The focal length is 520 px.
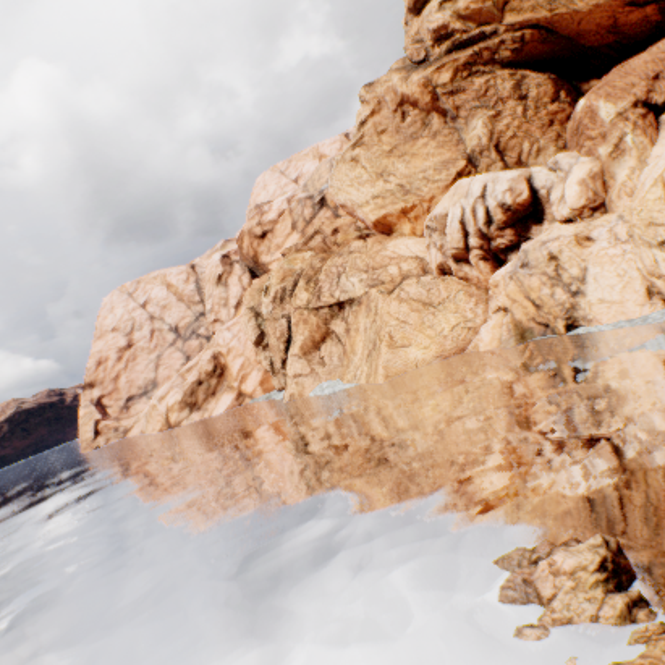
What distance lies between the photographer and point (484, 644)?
9.61m

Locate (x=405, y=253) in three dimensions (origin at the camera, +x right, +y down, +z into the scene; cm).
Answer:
(736, -829, 5467)

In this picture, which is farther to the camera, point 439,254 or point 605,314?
point 439,254

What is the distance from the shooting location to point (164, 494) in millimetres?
30616

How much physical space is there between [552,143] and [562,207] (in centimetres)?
953

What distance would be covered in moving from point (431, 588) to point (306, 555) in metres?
4.92

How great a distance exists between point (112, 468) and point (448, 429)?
39.6m

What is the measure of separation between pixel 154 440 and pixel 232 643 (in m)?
53.1

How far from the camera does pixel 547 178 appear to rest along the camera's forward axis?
4171cm

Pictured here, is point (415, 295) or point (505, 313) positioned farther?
point (415, 295)

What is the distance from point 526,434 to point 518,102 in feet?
114

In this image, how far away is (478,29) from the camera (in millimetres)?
42624

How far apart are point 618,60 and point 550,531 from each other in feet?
142

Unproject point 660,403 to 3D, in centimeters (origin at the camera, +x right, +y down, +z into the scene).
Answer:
(1071, 233, 1795)

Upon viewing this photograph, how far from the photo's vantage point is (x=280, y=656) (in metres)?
11.2

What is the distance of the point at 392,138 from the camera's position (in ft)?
178

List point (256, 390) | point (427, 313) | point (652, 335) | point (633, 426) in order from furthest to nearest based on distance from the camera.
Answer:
point (256, 390)
point (427, 313)
point (652, 335)
point (633, 426)

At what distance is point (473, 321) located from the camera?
1762 inches

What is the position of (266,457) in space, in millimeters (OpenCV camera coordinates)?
(-4092, 7462, 30909)

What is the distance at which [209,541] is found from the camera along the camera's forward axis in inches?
782

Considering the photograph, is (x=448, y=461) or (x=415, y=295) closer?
(x=448, y=461)

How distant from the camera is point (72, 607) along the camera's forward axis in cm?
1799

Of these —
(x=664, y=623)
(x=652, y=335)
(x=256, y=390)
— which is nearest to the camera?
(x=664, y=623)
